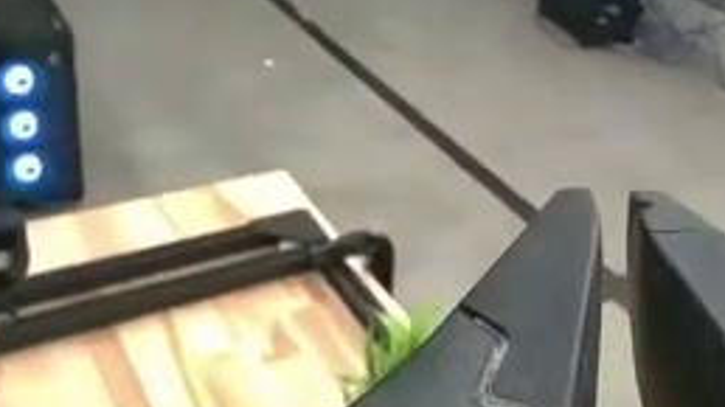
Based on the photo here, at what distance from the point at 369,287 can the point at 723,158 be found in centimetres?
237.1

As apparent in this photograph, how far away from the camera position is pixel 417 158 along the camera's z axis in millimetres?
2860

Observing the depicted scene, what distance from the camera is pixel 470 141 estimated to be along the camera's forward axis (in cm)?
294.8

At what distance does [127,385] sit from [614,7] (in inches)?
126.31

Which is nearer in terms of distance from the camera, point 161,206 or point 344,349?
point 344,349

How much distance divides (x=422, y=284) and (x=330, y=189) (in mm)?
499

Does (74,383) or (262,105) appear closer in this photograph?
(74,383)

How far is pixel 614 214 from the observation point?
103.44 inches

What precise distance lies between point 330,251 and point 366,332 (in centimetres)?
10.2

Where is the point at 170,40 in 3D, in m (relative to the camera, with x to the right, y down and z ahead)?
(-0.692, -0.607, 3.505)

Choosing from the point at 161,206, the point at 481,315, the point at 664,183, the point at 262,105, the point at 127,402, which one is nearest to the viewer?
the point at 481,315

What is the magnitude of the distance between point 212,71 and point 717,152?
1762 millimetres

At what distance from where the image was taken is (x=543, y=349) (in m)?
0.069

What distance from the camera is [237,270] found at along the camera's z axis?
2.936 feet

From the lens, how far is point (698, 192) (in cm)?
271.6

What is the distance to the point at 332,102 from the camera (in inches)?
124.06

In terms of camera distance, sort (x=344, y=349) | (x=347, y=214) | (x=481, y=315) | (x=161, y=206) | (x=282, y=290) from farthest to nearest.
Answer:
(x=347, y=214) > (x=161, y=206) > (x=282, y=290) > (x=344, y=349) > (x=481, y=315)

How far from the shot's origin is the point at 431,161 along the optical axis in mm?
2845

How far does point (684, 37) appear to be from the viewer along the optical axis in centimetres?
373.1

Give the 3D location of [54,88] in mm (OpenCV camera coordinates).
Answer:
(-709, -280, 2305)

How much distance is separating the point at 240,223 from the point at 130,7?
2.991 meters

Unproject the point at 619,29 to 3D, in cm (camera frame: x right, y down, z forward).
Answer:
(107.1, -72.4, 367.7)

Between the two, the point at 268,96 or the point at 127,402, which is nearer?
the point at 127,402
